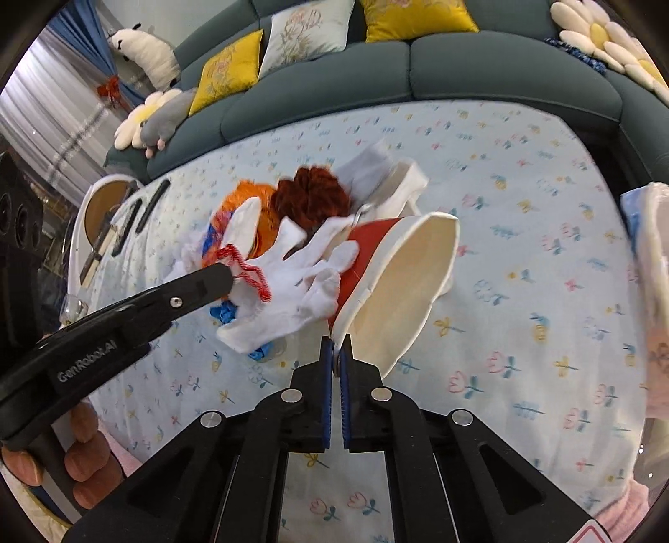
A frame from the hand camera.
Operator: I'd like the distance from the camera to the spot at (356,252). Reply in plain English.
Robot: In this image, the depth of the spot at (356,252) is roughly 13.4 centimeters.
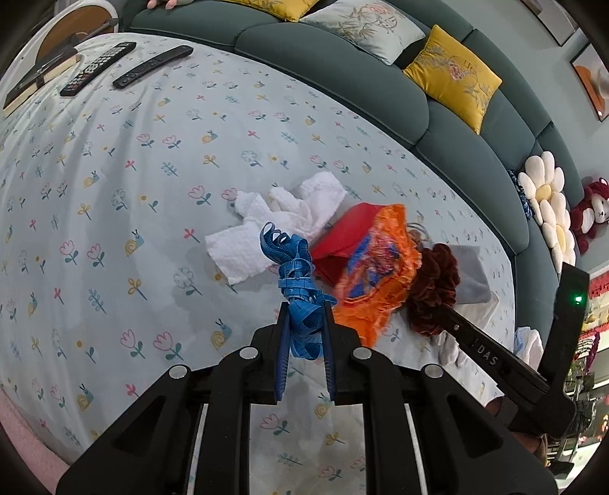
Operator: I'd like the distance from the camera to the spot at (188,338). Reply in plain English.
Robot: In this image, the depth of the spot at (188,338) is roughly 14.3 centimeters.
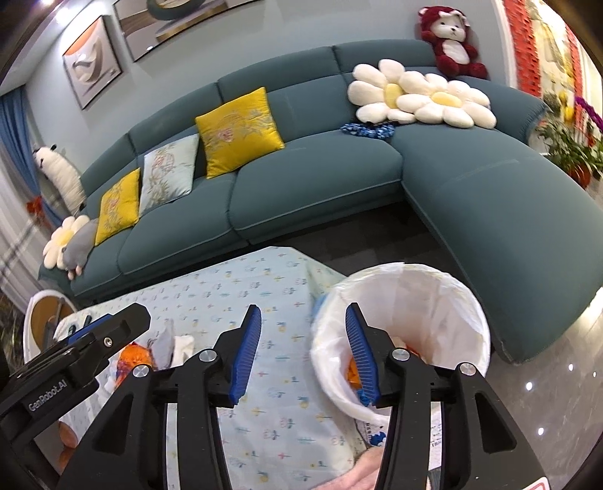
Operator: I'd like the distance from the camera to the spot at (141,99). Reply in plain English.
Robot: In this image, the depth of the spot at (141,99) is roughly 103.0 centimeters.
